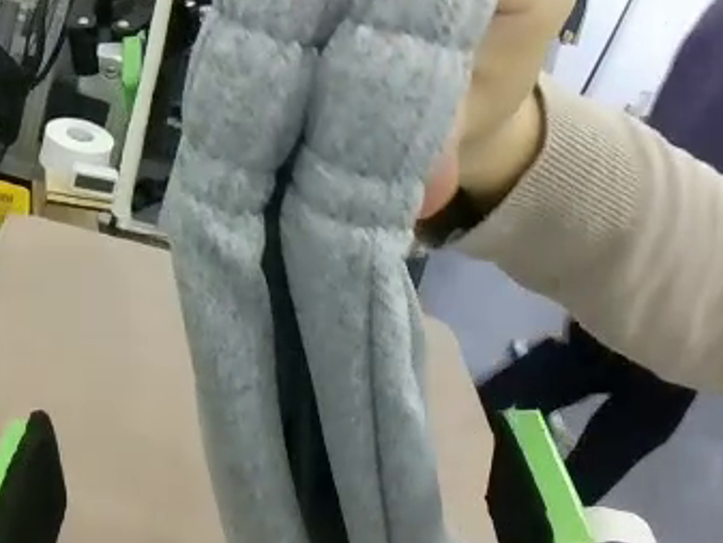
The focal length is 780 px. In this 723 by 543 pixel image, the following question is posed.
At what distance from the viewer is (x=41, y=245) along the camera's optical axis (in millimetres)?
836

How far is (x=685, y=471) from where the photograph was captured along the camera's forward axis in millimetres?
2610

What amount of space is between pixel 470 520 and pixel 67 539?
1.292 ft

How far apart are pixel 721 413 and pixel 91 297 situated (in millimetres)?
2960

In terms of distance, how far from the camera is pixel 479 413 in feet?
2.993

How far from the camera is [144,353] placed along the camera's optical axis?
2.510ft

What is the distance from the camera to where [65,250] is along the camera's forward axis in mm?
851

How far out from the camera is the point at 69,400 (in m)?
0.669

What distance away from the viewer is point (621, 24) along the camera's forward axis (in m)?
5.586

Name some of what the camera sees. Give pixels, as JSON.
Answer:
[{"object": "pants", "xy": [333, 323]}]

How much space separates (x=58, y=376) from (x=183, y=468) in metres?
0.148

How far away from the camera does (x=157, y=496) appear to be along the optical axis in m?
0.624

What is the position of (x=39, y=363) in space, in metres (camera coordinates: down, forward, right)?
(0.090, 0.689, -0.300)

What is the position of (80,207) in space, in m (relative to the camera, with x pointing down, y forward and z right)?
(-0.157, 1.869, -0.703)
